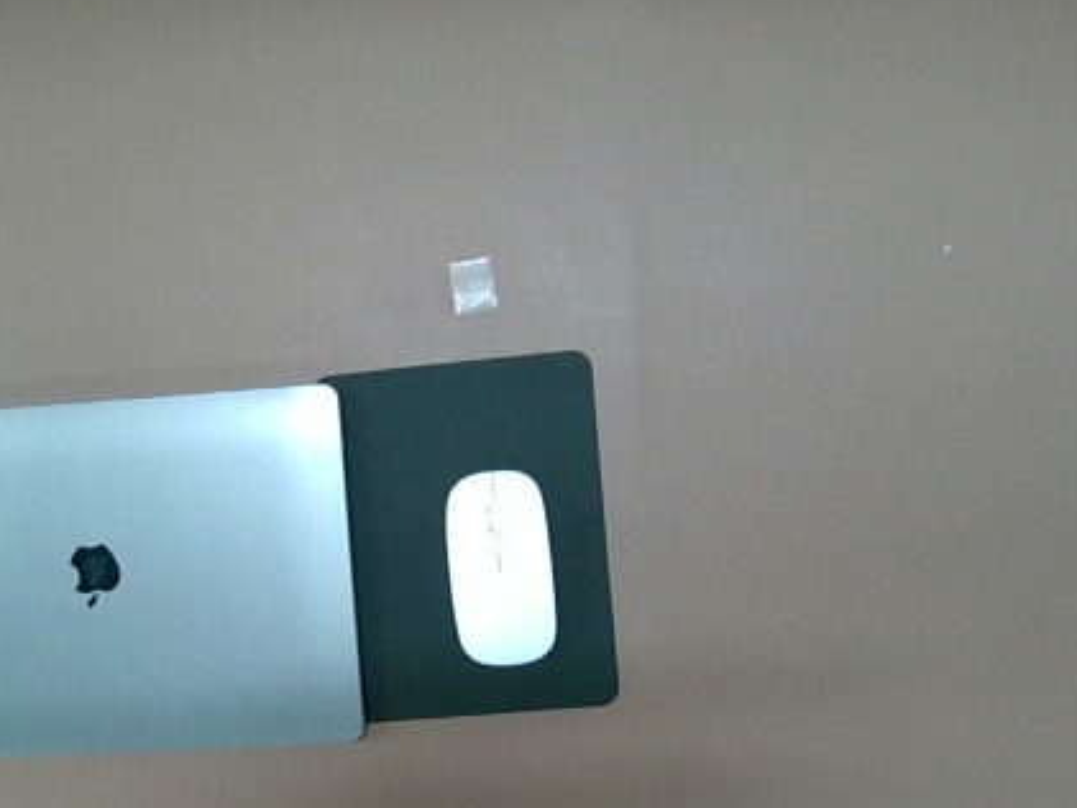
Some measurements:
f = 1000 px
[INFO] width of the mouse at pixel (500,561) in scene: 5.9 cm
